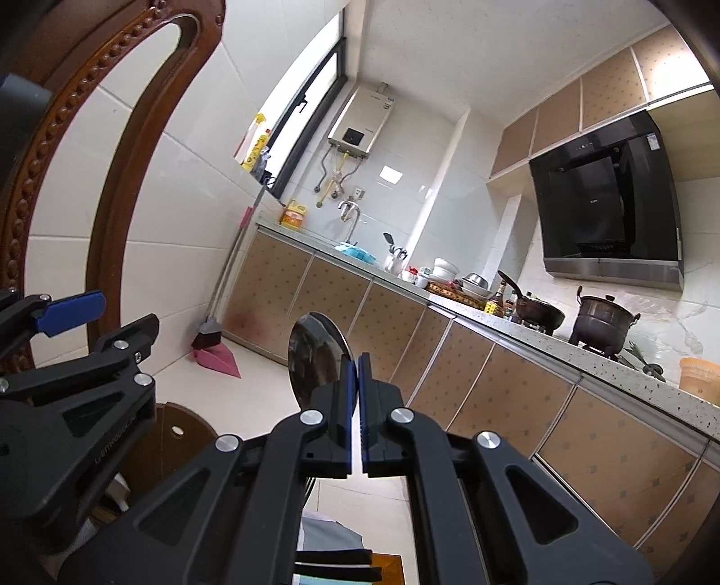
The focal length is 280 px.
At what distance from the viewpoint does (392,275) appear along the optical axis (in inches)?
63.57

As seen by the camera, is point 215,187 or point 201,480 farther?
point 215,187

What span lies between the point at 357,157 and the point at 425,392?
1684mm

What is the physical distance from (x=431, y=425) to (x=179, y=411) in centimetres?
14.9

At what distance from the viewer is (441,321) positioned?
4.528ft

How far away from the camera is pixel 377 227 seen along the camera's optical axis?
6.504ft

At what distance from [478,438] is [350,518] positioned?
0.950 meters

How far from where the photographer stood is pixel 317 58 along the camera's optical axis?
1245 millimetres

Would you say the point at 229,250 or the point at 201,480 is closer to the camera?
the point at 201,480

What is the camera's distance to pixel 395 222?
198.0cm

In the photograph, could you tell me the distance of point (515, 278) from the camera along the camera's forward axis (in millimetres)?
1646

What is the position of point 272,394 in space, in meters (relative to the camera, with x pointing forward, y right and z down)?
(1.282, -0.431, 0.514)

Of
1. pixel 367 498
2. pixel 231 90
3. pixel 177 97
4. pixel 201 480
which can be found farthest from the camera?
pixel 367 498

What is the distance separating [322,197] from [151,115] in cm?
187.1

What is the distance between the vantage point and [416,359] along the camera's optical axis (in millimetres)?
1462

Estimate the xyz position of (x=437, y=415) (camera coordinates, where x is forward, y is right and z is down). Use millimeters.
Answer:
(1007, 321, 495)

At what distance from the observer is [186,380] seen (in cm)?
100.6

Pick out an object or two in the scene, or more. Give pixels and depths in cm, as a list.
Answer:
- metal spoon (317, 356): 13.1 cm
